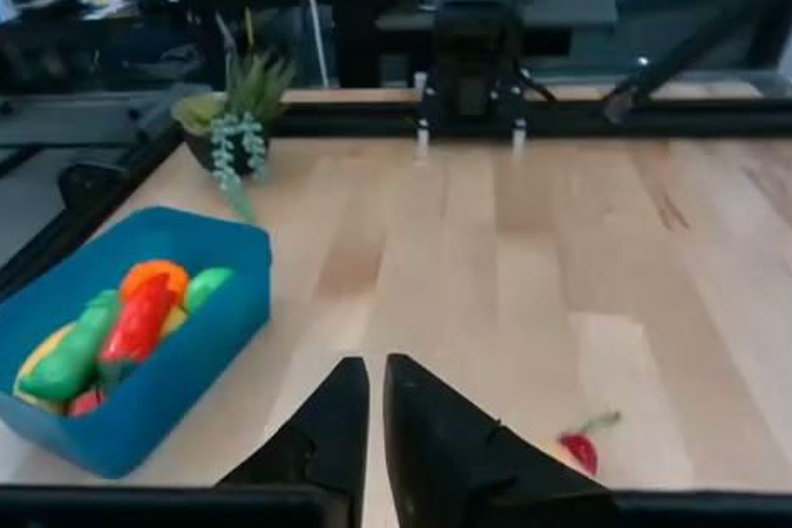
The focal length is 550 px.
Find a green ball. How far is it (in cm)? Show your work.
Position in the image: (214, 275)
Edges: (184, 304), (221, 267)
Span in the image = sqrt((221 - 184)^2 + (304 - 267)^2) = 52 px
Real span: about 3.6 cm
Distance from the camera = focal length * real span / span in the image = 550 * 3.6 / 52 = 38.1 cm
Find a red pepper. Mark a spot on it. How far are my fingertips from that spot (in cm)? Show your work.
Where the fingertips would meet: at (374, 384), depth: about 11.0 cm
Red pepper: at (137, 331), depth: about 31.3 cm
Forward = object depth - fingertip depth = 31.3 - 11.0 = 20.3 cm
Right of the fingertips: about -11.7 cm
Down from the fingertips: about 0.5 cm
Distance = sqrt(forward^2 + right^2 + down^2) = sqrt(20.3^2 + (-11.7)^2 + 0.5^2) = 23.4 cm
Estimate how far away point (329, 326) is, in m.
0.40
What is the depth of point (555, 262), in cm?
43.7
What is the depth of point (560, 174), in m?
0.55
